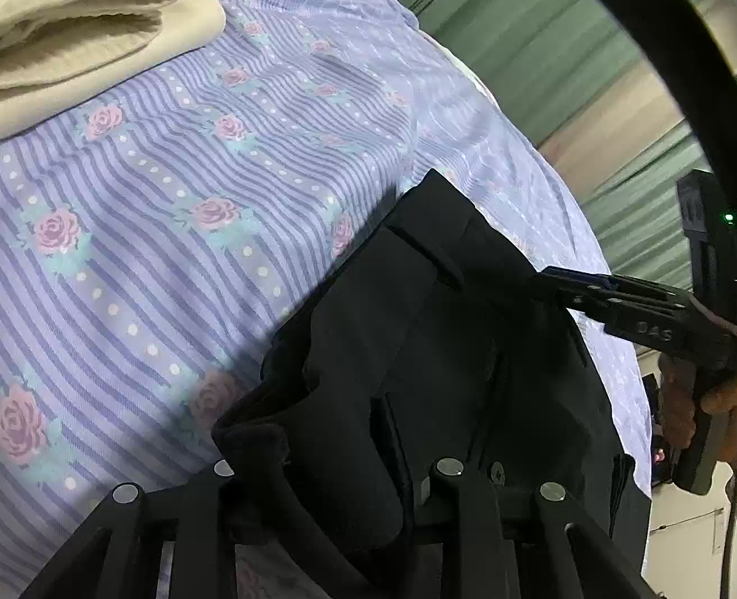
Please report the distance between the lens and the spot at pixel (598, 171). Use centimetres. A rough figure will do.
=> It's roughly 163 centimetres from the lens.
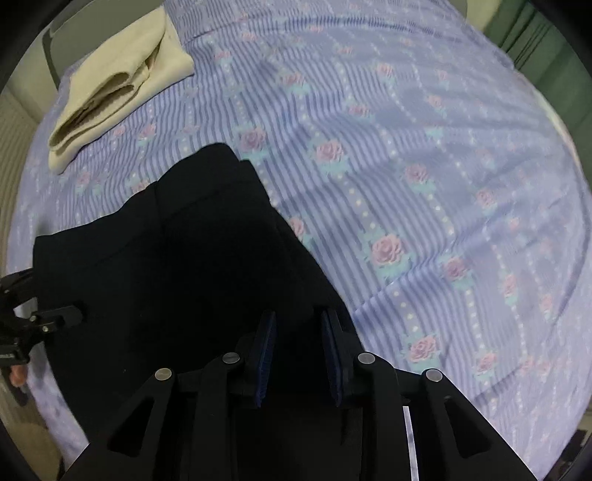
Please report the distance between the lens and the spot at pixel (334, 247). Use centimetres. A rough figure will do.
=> It's roughly 14 centimetres from the lens.
